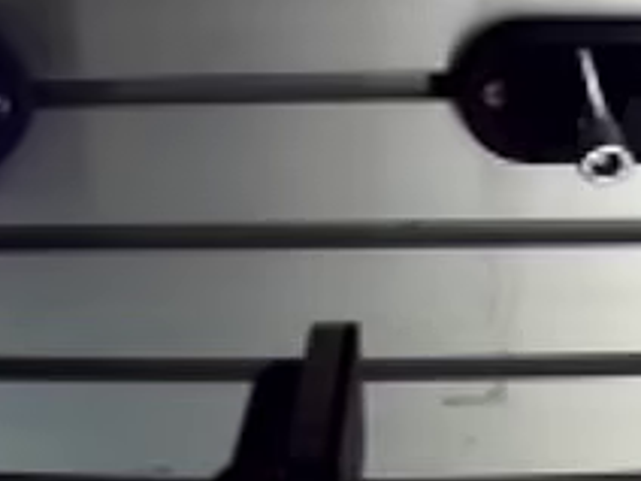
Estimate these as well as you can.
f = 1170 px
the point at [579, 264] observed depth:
381 millimeters
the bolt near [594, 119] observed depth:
317 millimeters
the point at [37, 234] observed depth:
394 millimeters
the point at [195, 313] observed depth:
396 millimeters
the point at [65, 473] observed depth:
425 millimeters
